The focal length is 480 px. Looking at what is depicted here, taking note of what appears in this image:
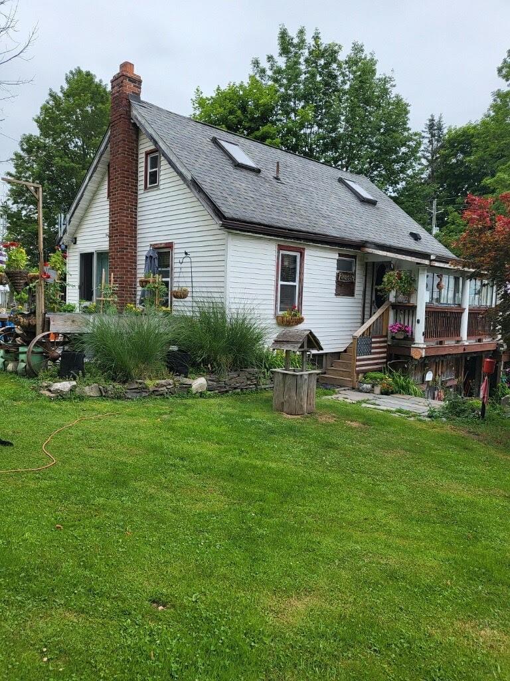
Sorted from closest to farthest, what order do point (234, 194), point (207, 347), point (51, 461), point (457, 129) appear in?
point (51, 461)
point (207, 347)
point (234, 194)
point (457, 129)

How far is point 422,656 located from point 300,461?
292cm

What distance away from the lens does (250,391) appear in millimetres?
9141

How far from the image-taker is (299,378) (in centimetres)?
747

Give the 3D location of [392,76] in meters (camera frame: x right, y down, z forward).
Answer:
(8.06, -15.43, 28.05)

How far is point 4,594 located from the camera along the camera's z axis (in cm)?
257

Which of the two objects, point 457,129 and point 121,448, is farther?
point 457,129

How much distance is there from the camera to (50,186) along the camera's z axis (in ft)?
96.4

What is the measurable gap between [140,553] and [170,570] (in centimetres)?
27

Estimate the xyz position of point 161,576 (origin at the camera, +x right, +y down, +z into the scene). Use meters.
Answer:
(-0.56, 1.40, 2.85)

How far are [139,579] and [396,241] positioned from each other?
13031 mm

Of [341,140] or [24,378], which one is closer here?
[24,378]

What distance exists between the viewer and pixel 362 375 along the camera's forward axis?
39.5 feet

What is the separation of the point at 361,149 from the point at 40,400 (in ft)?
82.0

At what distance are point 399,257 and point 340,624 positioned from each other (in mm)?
10753

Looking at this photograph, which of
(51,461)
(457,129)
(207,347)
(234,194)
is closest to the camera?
(51,461)

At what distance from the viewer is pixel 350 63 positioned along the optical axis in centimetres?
2756

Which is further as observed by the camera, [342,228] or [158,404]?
[342,228]

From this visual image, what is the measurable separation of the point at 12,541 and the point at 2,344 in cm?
747

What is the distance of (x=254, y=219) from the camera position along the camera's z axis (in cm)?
1025

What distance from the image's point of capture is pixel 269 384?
31.3 ft

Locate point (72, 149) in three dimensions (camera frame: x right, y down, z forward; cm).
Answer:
(-1165, -1216, 3066)

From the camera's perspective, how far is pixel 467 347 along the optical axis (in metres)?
15.0
